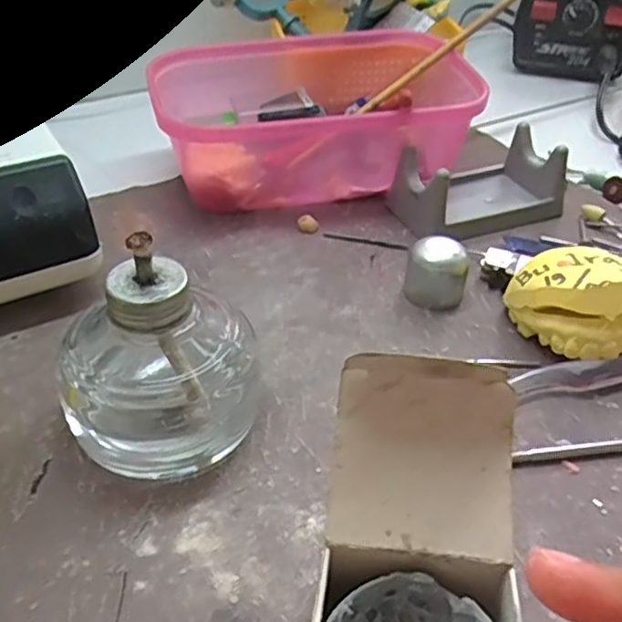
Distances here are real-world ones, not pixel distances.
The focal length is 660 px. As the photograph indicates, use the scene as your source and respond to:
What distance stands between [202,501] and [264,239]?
176 mm

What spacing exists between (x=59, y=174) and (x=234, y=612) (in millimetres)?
203

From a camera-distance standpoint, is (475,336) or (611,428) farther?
(475,336)

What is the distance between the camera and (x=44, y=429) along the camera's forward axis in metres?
0.264

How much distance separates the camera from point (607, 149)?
490mm

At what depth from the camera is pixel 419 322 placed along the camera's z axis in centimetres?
32.1

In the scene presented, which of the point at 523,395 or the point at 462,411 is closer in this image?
the point at 462,411

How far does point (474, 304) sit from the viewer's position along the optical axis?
0.332 meters

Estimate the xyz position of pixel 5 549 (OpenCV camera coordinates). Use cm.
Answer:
(-10.4, 8.1, 22.4)

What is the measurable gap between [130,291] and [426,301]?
15.8cm

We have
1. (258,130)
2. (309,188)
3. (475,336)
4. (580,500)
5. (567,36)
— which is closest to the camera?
(580,500)

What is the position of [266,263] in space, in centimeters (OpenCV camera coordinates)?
(-2.4, -2.6, 35.7)

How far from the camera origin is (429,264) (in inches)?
12.62

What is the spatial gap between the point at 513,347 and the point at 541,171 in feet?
0.474

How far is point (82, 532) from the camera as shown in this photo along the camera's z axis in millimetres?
229

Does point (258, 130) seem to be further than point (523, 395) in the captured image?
Yes

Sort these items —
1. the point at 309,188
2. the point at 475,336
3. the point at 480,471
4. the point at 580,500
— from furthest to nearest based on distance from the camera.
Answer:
1. the point at 309,188
2. the point at 475,336
3. the point at 580,500
4. the point at 480,471

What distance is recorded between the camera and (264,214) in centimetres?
39.5

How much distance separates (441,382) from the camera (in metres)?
0.198

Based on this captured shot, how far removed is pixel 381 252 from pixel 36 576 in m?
0.233

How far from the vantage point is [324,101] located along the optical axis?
47.0 centimetres

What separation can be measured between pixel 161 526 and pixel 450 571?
0.334ft

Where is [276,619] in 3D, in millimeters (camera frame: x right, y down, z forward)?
(-11, 97, 206)
